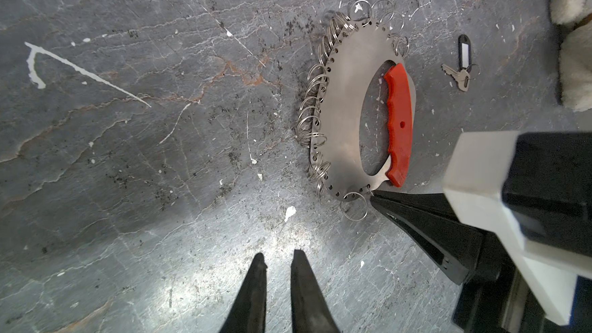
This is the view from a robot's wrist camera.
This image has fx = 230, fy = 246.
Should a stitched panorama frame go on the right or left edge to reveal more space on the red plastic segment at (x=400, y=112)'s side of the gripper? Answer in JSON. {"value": "right"}
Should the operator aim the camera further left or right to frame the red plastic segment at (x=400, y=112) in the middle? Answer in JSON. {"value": "right"}
